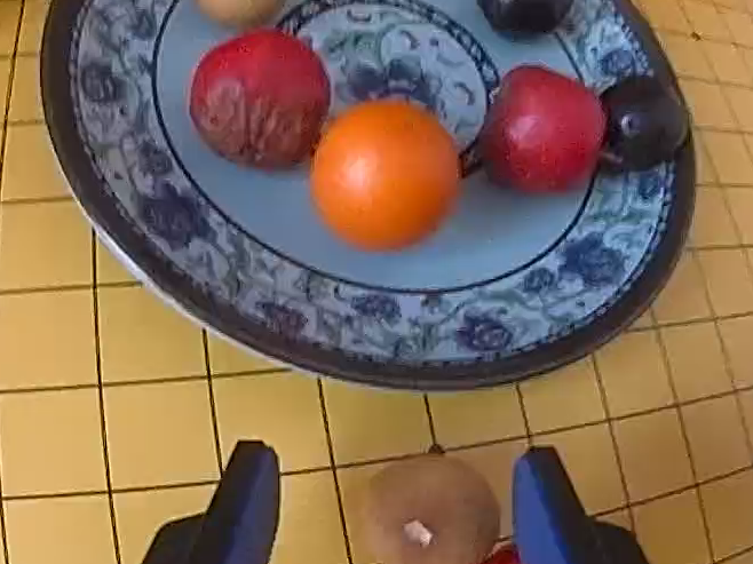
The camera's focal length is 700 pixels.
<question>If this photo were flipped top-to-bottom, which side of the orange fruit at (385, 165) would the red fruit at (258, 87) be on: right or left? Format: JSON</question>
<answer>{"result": "left"}</answer>
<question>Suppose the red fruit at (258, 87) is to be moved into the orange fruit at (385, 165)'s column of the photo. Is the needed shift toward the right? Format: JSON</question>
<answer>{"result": "yes"}</answer>
